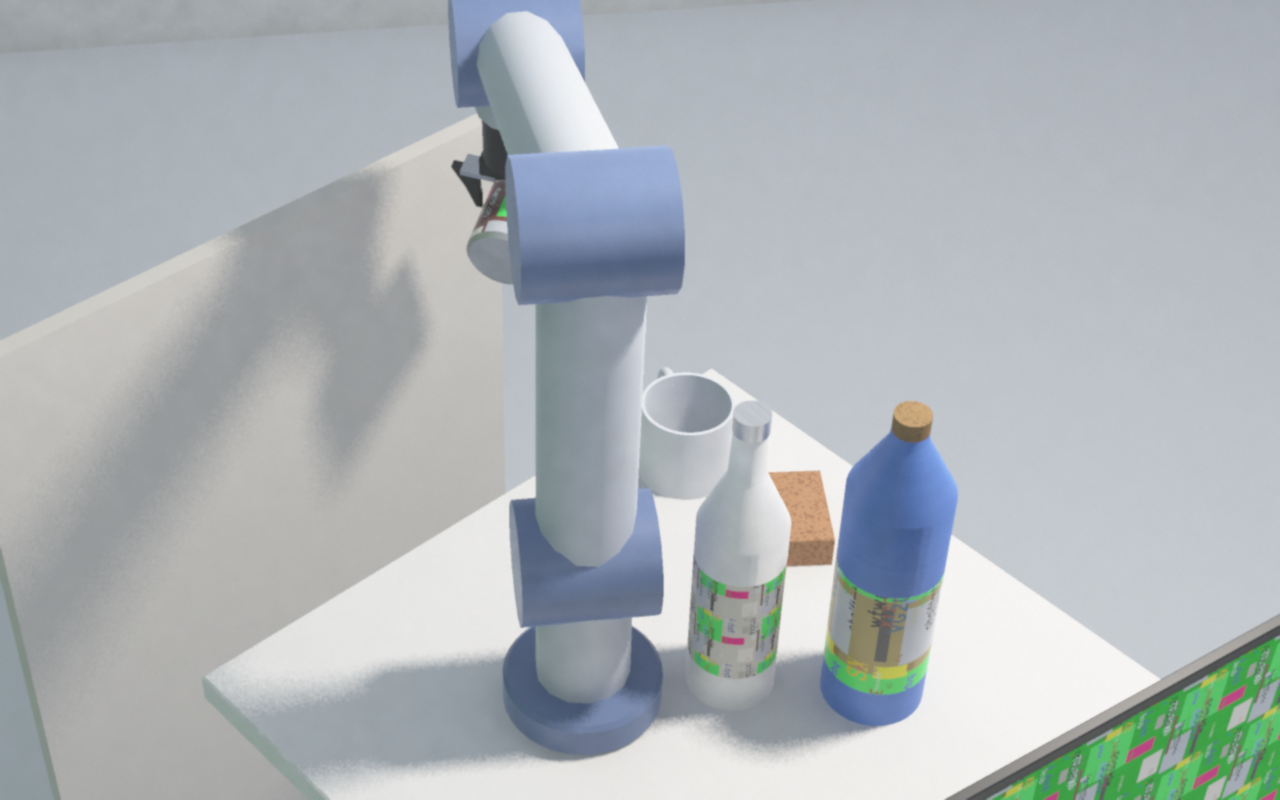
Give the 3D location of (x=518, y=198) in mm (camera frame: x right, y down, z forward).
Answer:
(-80, -133, 1404)

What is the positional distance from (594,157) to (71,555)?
916 millimetres

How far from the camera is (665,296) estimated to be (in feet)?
11.53

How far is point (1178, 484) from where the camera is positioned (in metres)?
3.21

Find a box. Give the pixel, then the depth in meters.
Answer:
(806, 517), 1.918 meters

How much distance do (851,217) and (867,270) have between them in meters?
0.15

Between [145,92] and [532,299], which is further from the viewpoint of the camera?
[145,92]

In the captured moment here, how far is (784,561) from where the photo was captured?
1.70 metres

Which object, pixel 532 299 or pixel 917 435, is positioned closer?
pixel 532 299

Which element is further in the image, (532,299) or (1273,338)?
(1273,338)

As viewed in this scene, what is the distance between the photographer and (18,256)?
3.54 metres

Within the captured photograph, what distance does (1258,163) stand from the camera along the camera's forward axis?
385.8cm

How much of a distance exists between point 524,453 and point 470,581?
52.37 inches

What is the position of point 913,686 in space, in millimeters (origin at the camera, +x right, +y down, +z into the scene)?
(227, 237, 1763)

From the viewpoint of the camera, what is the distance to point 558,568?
163.4 cm

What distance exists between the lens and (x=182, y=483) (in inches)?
85.29

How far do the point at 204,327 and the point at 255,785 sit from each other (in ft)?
2.28

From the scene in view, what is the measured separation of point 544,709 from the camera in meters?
1.74
